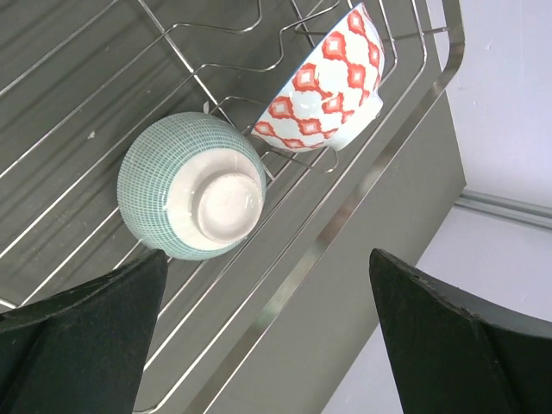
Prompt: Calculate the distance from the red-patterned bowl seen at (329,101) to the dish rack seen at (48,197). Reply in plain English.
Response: Somewhere around 7.7 inches.

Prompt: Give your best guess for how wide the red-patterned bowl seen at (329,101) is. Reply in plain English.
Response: roughly 3.5 inches

